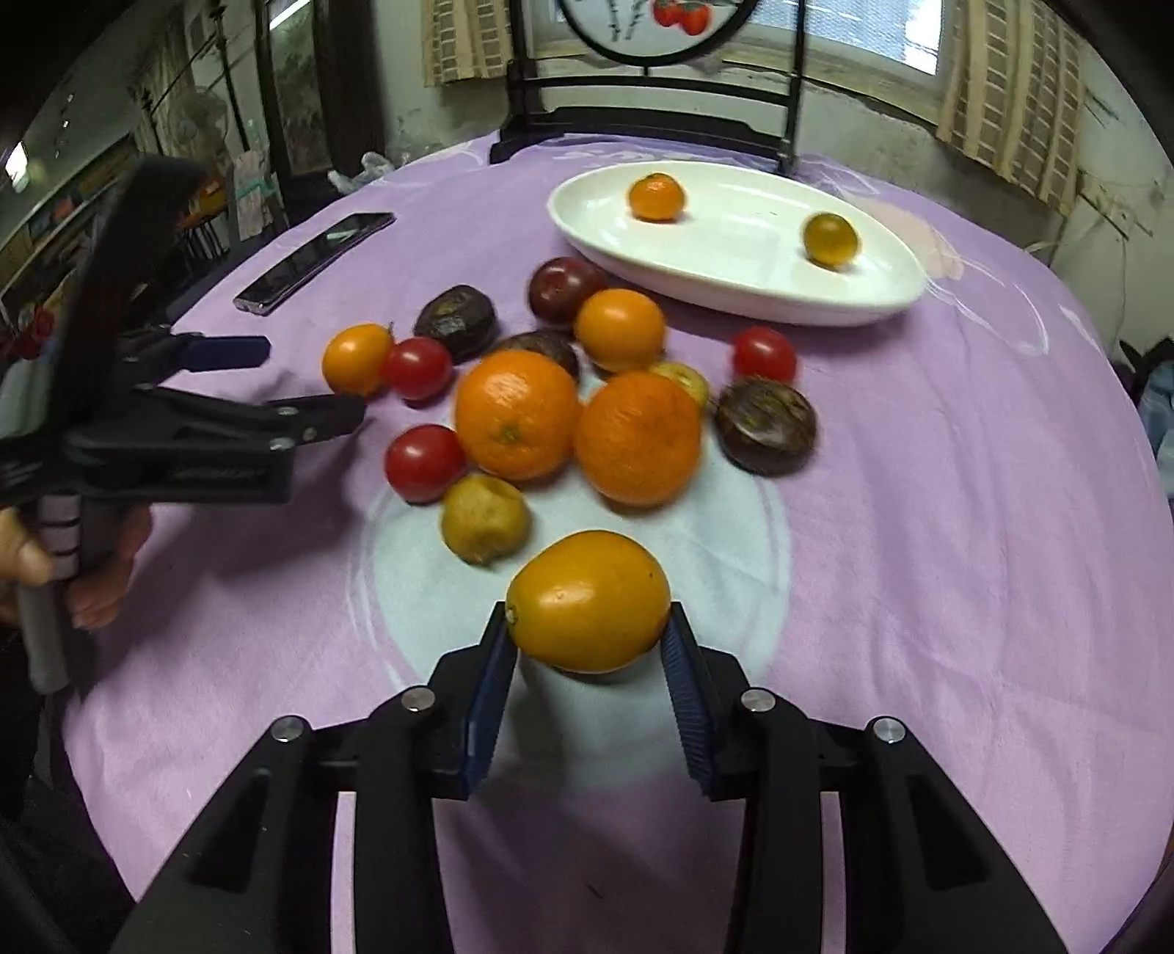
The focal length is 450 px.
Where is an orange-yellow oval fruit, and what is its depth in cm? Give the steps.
Pixel: (587, 601)
Opposite edges: (506, 602), (671, 602)
Size in the image = 671 − 506 = 165 px
True size ≈ 4.0 cm
Depth = focal length × true size ÷ size in the image = 450 × 4.0 ÷ 165 = 10.9 cm
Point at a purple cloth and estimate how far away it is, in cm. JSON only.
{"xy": [954, 514], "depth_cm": 14.8}
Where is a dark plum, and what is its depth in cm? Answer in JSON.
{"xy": [564, 286], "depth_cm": 19.0}
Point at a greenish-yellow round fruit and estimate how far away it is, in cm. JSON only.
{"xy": [829, 238], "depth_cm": 22.9}
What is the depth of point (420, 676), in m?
0.127
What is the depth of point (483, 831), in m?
0.101
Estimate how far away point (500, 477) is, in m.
0.155
